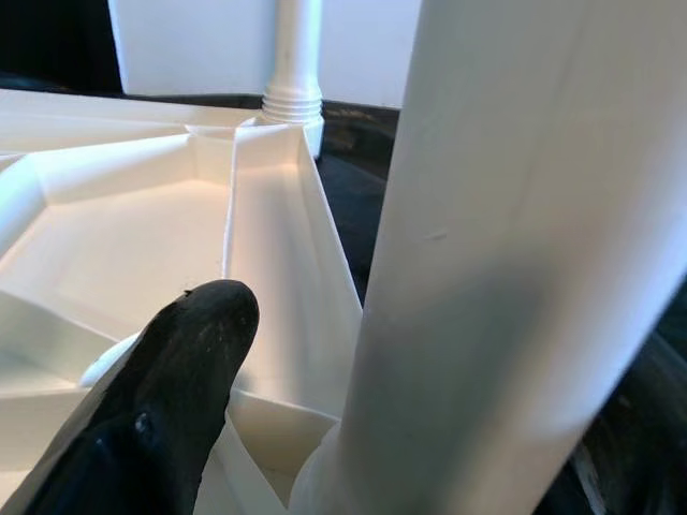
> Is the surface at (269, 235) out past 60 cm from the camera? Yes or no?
No
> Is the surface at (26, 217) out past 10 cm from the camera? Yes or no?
Yes
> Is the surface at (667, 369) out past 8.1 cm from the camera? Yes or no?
No
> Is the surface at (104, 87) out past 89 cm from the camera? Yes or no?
No
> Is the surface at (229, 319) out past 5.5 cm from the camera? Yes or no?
Yes
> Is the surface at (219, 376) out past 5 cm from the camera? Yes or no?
Yes
